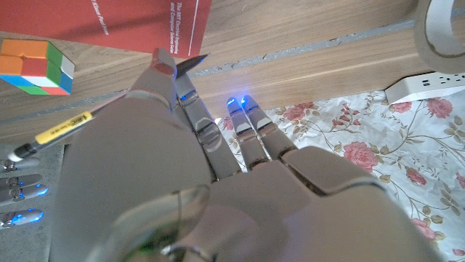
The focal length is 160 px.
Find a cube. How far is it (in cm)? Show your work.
Pixel: (36, 65)
Endpoints: (34, 94), (38, 40)
Span in the image = sqrt((38 - 34)^2 + (94 - 40)^2) = 54 px
Real span: about 7.3 cm
Depth = focal length * real span / span in the image = 160 * 7.3 / 54 = 21.6 cm
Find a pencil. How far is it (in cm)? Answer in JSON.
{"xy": [73, 125], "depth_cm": 11.7}
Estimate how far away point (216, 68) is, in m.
0.31
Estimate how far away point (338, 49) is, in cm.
28.9
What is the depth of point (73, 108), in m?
0.40
